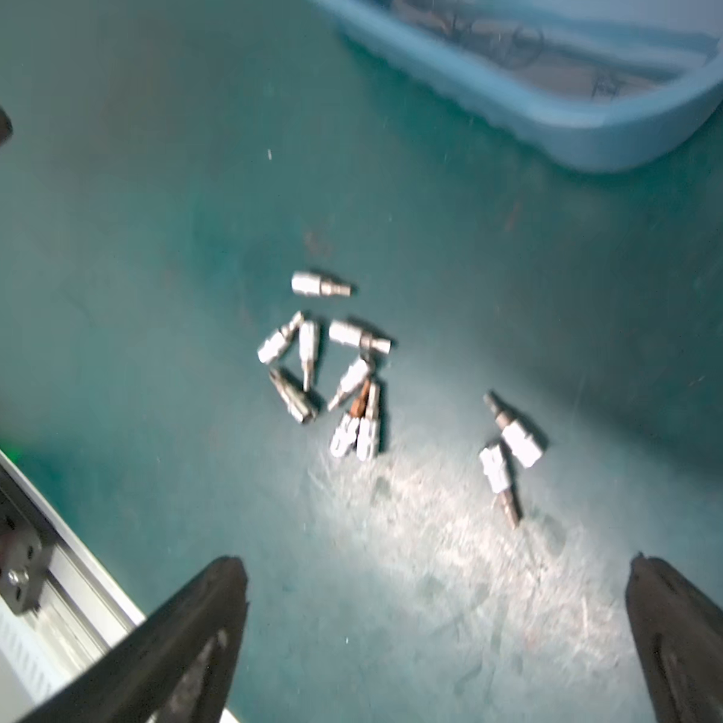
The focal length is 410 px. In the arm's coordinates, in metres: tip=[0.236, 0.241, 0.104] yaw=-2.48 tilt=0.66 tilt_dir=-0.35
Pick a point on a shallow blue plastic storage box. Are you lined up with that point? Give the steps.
Shallow blue plastic storage box: pixel (604, 79)
Spot straight below the gripper: (504, 494)
Offset right in the image ≈ 0.045 m
Offset up in the image ≈ 0.167 m
Image right, in the arm's axes = (cos(yaw), sin(yaw)) = (cos(-2.48), sin(-2.48)) = (-0.789, -0.614)
Image up, in the arm's axes = (-sin(yaw), cos(yaw)) = (0.614, -0.789)
Move = offset right × image right + offset up × image up = 0.045 × (-0.789, -0.614) + 0.167 × (0.614, -0.789) = (0.067, -0.159) m
New position = tip + move = (0.236, 0.241) + (0.067, -0.159) = (0.303, 0.082) m
Distance to move = √(0.067² + (-0.159)²) = 0.173 m
Lined up (within 0.02 m)? 0.173 ≥ 0.02, so no
